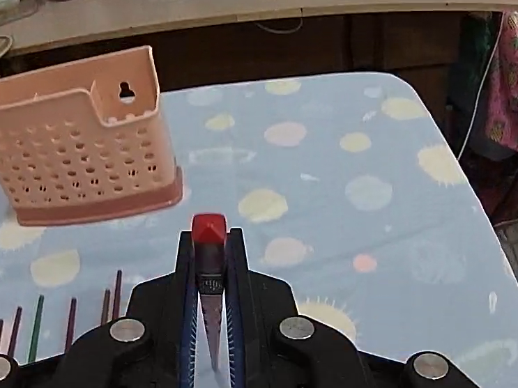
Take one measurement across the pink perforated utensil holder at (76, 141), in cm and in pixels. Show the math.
Real size ≈ 15.9 cm
Edge pixels: (52, 66), (90, 221)
Size in the image = √((90 - 52)² + (221 - 66)²) = 160 px
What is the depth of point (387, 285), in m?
0.307
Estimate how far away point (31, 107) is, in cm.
34.5
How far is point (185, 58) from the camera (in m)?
0.896
